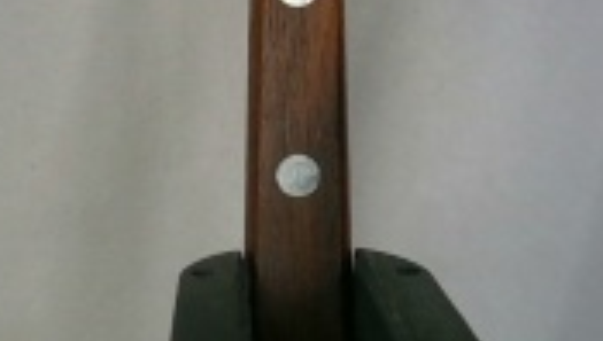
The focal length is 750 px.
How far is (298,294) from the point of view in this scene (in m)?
0.09

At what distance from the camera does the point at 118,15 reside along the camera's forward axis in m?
0.16

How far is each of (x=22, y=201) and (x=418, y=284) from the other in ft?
0.32

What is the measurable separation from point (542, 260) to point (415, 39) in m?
0.06

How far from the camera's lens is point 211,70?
16.4 cm

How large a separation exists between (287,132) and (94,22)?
9.0 cm

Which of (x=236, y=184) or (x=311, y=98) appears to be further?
(x=236, y=184)

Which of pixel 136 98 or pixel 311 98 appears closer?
pixel 311 98

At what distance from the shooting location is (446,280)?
16.0 cm

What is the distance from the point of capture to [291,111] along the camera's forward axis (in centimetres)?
8.9

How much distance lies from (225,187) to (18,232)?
44 millimetres

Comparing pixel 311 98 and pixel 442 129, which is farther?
pixel 442 129

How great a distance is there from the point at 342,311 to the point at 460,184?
8.4cm

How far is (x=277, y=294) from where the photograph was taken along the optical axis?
3.40 inches

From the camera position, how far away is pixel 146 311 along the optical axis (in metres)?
0.15

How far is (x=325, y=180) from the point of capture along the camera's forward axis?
0.09 metres

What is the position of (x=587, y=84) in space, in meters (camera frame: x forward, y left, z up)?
(0.175, -0.063, 0.019)

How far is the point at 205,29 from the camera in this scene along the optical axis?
165mm

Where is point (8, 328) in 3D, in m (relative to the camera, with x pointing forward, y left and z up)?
(0.145, 0.060, -0.032)

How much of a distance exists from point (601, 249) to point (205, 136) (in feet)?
0.29

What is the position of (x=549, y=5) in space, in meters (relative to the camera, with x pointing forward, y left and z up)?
(0.178, -0.055, 0.036)
